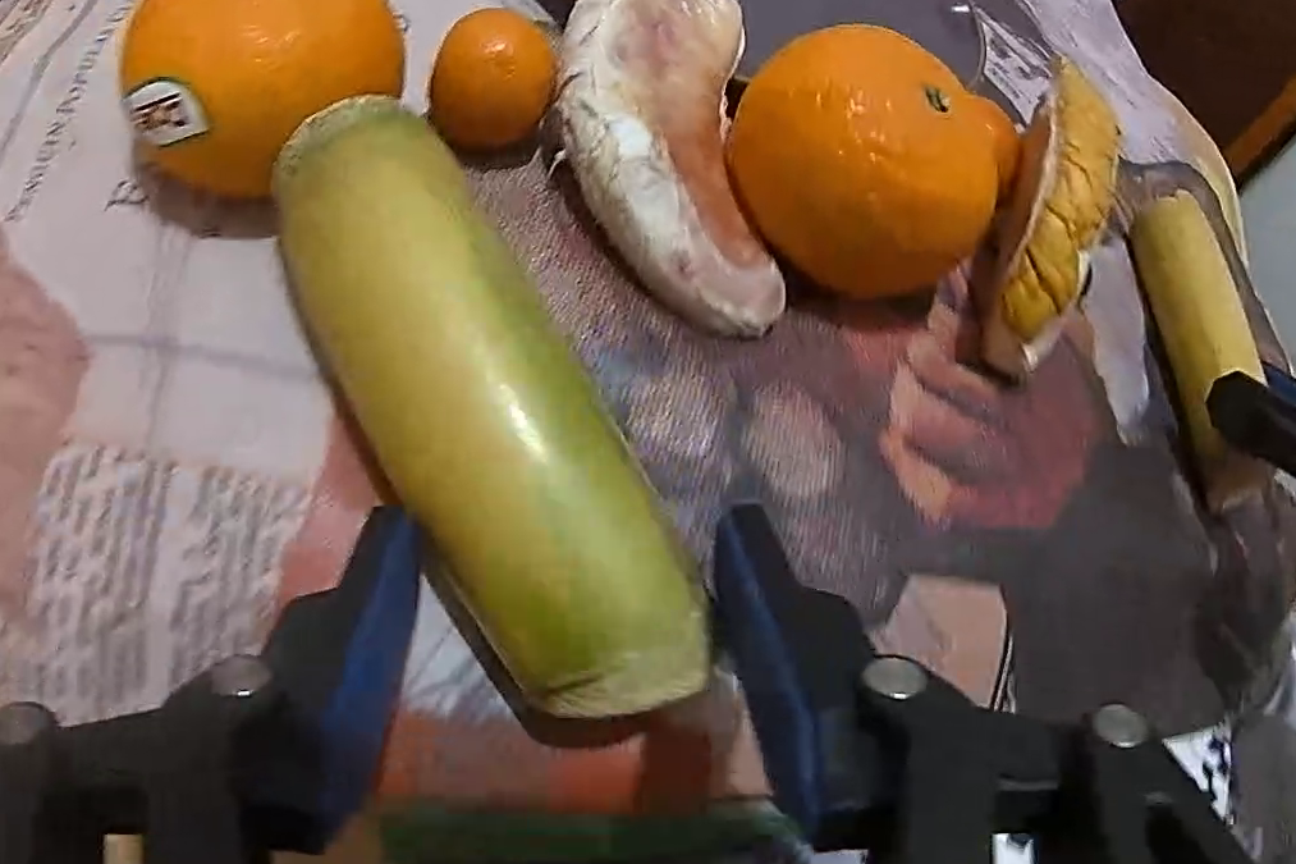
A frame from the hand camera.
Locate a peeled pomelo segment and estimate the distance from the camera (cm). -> (669, 144), 17 cm
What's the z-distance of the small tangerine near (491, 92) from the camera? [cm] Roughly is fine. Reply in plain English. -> It's roughly 17 cm from the lens.
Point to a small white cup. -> This photo doesn't show any small white cup.
